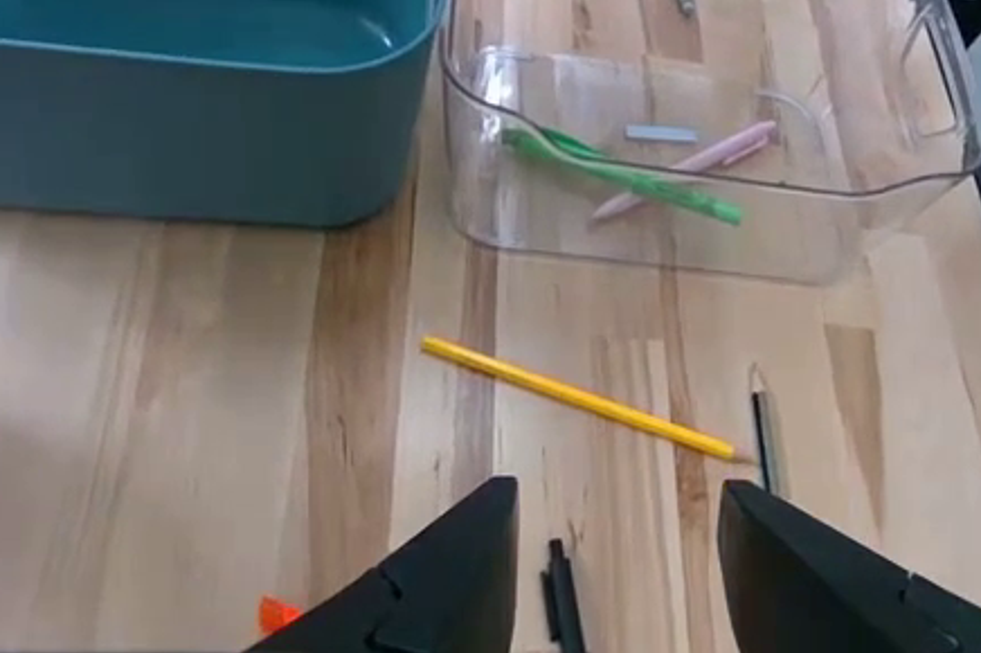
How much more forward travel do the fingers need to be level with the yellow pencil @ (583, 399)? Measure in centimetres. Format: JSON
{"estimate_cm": 23.6}
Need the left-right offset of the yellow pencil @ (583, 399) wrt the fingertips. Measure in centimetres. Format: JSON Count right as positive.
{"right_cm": -0.2}
